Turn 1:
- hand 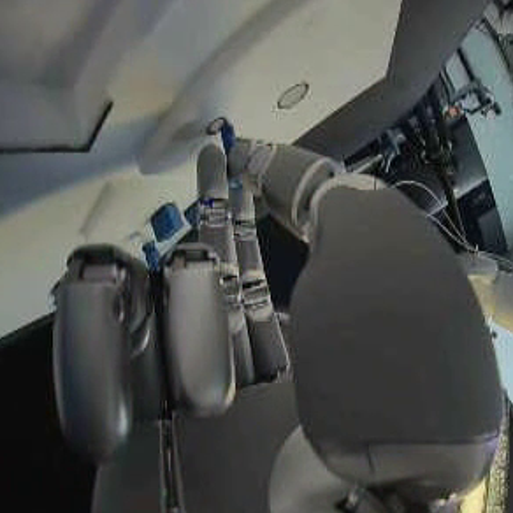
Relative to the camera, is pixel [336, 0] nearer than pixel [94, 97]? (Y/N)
N.
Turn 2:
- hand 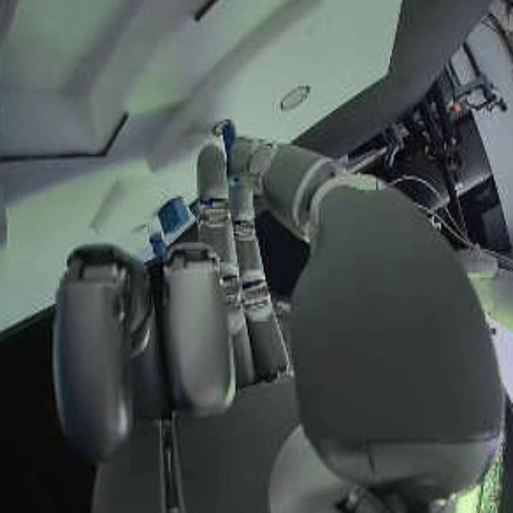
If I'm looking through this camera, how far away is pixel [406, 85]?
256 mm.
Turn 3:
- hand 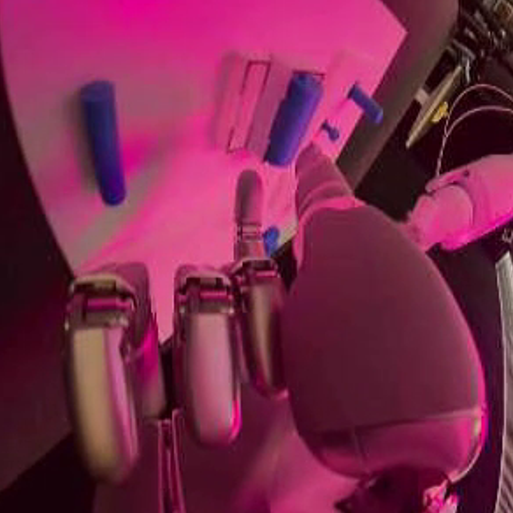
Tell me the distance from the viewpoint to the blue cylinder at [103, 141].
85 mm.
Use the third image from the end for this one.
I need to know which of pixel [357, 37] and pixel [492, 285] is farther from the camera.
Pixel [492, 285].
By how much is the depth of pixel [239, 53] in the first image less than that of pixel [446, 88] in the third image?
996 mm.
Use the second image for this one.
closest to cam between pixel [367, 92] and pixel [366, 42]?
Pixel [366, 42].
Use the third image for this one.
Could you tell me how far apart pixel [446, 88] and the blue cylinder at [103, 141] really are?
1871 mm.
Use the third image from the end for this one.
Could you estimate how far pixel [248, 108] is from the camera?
123 mm.
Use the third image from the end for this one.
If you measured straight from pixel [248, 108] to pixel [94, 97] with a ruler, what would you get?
89 mm.
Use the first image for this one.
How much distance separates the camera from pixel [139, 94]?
75 mm.
